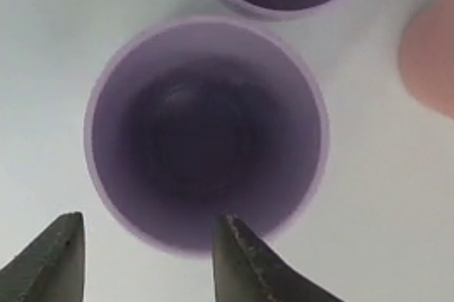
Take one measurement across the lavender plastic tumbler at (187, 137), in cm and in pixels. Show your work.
Actual size ≈ 8.5 cm
Opposite edges: (90, 166), (321, 99)
Size in pixels = √((321 − 90)² + (166 − 99)²) = 241 px
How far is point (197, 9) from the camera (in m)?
0.357
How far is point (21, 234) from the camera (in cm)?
37.7
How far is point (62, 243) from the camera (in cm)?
12.2
